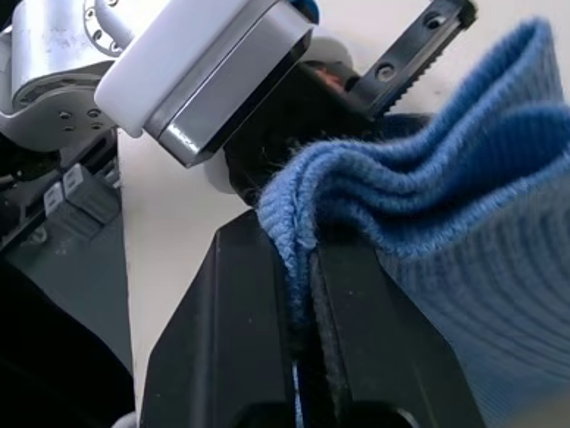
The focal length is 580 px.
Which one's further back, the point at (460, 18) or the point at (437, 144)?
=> The point at (460, 18).
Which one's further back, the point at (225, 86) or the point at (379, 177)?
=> The point at (225, 86).
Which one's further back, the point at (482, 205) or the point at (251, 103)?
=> The point at (251, 103).
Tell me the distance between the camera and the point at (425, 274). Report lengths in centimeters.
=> Around 9.5 cm.
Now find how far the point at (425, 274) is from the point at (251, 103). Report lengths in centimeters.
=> Around 5.2 cm.
